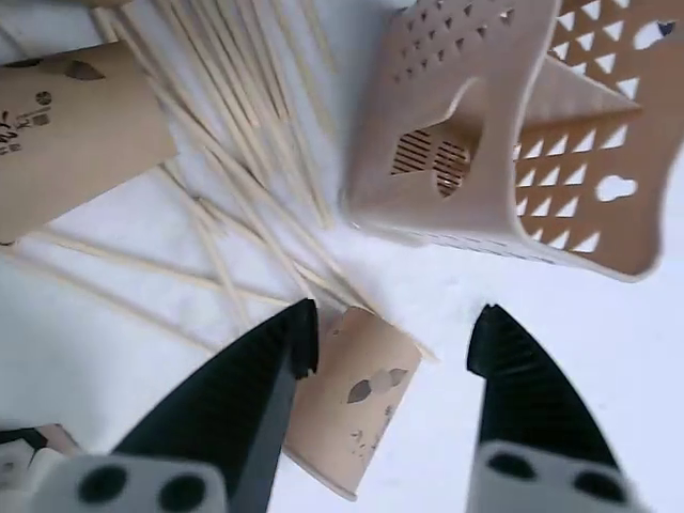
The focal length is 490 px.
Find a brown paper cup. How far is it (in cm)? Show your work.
Location: (347, 403)
Edges: (312, 474), (384, 321)
Span in pixels = sqrt((384 - 312)**2 + (474 - 321)**2) = 169 px
Real span ~ 8.5 cm
Distance from the camera = focal length * real span / span in pixels = 490 * 8.5 / 169 = 24.6 cm
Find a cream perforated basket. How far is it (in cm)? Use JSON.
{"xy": [497, 79], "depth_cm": 16.9}
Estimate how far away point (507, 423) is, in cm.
8.9
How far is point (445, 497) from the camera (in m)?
0.344
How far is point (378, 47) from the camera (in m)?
0.294
